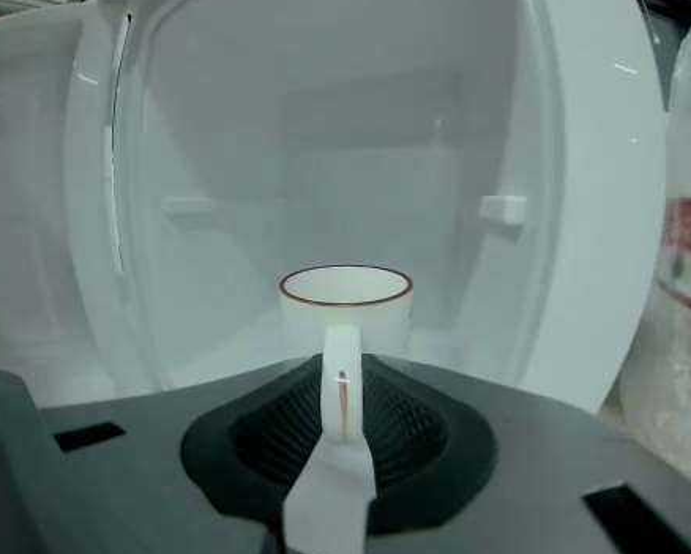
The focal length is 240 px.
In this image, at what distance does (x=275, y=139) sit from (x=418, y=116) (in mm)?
253

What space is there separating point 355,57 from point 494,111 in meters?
0.233

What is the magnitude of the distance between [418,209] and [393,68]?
0.227 m

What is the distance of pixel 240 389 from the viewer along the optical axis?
7.9cm

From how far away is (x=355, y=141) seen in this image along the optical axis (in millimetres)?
339

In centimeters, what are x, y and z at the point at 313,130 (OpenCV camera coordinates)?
(-5.5, -24.7, 35.2)

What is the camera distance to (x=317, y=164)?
373 mm

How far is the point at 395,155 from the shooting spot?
330 mm

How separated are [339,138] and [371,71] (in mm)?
120

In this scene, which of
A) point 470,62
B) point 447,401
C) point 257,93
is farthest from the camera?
point 257,93

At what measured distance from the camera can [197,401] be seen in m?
0.070

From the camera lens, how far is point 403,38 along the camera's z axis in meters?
0.249

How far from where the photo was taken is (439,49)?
24.3 centimetres

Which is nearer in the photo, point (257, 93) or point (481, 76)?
point (481, 76)

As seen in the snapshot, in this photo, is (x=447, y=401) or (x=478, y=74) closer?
(x=447, y=401)

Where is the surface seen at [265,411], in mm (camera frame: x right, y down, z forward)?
(-26, 46, 75)

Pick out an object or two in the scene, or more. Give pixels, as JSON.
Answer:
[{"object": "cup", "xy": [371, 314]}]

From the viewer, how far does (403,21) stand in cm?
23.5
